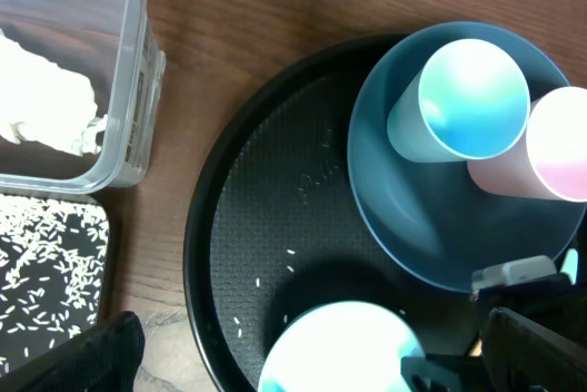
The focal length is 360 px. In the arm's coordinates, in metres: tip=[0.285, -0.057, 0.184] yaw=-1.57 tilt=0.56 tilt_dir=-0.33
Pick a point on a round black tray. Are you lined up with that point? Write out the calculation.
Round black tray: pixel (197, 277)
Going straight down, the gripper lands at: (263, 260)
Offset right in the picture: about -0.049 m
Offset up in the picture: about -0.011 m
Picture right, in the arm's axes = (cos(yaw), sin(yaw)) = (cos(-1.57), sin(-1.57)) = (0.001, -1.000)
Picture up, in the arm's axes = (-sin(yaw), cos(yaw)) = (1.000, 0.001)
Move = offset right * picture right + offset up * picture up = -0.049 * (0.001, -1.000) + (-0.011) * (1.000, 0.001) = (-0.011, 0.049) m
New position = tip + move = (0.285, -0.057) + (-0.011, 0.049) = (0.274, -0.008) m
Length of the move = sqrt((-0.011)^2 + 0.049^2) = 0.050 m
Lined up (within 0.02 m)? 0.050 >= 0.02, so no
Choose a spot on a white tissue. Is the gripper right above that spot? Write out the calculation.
White tissue: pixel (38, 95)
Going straight down, the gripper lands at: (263, 260)
Offset right in the picture: about -0.151 m
Offset up in the picture: about 0.111 m
Picture right, in the arm's axes = (cos(yaw), sin(yaw)) = (cos(-1.57), sin(-1.57)) = (0.001, -1.000)
Picture up, in the arm's axes = (-sin(yaw), cos(yaw)) = (1.000, 0.001)
Move = offset right * picture right + offset up * picture up = -0.151 * (0.001, -1.000) + 0.111 * (1.000, 0.001) = (0.111, 0.151) m
New position = tip + move = (0.285, -0.057) + (0.111, 0.151) = (0.396, 0.094) m
Length of the move = sqrt(0.111^2 + 0.151^2) = 0.187 m
Lined up (within 0.02 m)? 0.187 >= 0.02, so no
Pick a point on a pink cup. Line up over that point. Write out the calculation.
Pink cup: pixel (573, 145)
Going straight down, the gripper lands at: (263, 260)
Offset right in the picture: about 0.196 m
Offset up in the picture: about 0.082 m
Picture right, in the arm's axes = (cos(yaw), sin(yaw)) = (cos(-1.57), sin(-1.57)) = (0.001, -1.000)
Picture up, in the arm's axes = (-sin(yaw), cos(yaw)) = (1.000, 0.001)
Move = offset right * picture right + offset up * picture up = 0.196 * (0.001, -1.000) + 0.082 * (1.000, 0.001) = (0.082, -0.196) m
New position = tip + move = (0.285, -0.057) + (0.082, -0.196) = (0.367, -0.253) m
Length of the move = sqrt(0.082^2 + (-0.196)^2) = 0.212 m
Lined up before moving (within 0.02 m)? 0.212 >= 0.02, so no
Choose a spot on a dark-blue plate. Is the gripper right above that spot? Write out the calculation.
Dark-blue plate: pixel (423, 212)
Going straight down, the gripper lands at: (263, 260)
Offset right in the picture: about 0.132 m
Offset up in the picture: about 0.040 m
Picture right, in the arm's axes = (cos(yaw), sin(yaw)) = (cos(-1.57), sin(-1.57)) = (0.001, -1.000)
Picture up, in the arm's axes = (-sin(yaw), cos(yaw)) = (1.000, 0.001)
Move = offset right * picture right + offset up * picture up = 0.132 * (0.001, -1.000) + 0.040 * (1.000, 0.001) = (0.040, -0.132) m
New position = tip + move = (0.285, -0.057) + (0.040, -0.132) = (0.325, -0.189) m
Length of the move = sqrt(0.040^2 + (-0.132)^2) = 0.138 m
Lined up (within 0.02 m)? 0.138 >= 0.02, so no
